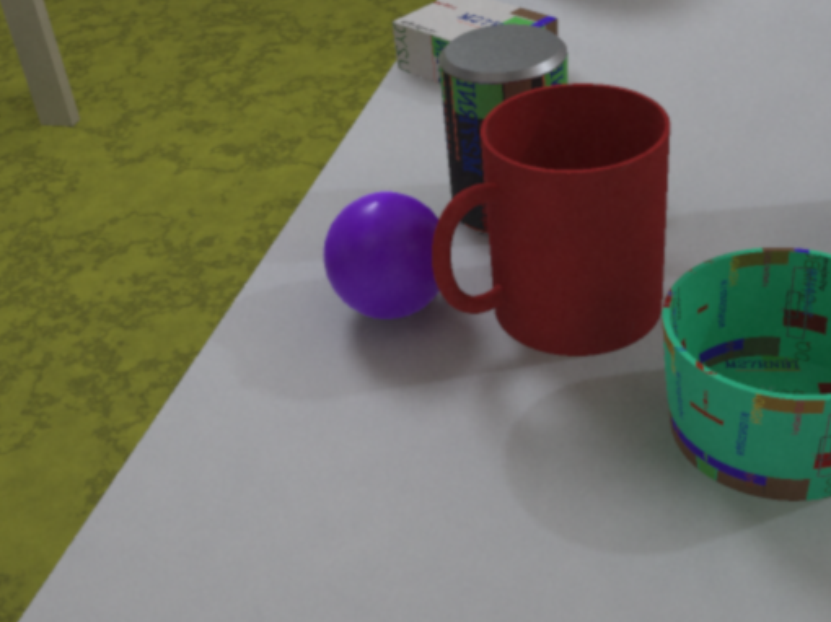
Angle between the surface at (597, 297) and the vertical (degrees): 0 deg
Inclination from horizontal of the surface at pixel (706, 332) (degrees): 84 deg
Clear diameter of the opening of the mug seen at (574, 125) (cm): 8.8 cm
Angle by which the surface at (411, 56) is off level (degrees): 90 deg
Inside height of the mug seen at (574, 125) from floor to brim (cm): 10.7 cm
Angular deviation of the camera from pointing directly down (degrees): 53 deg
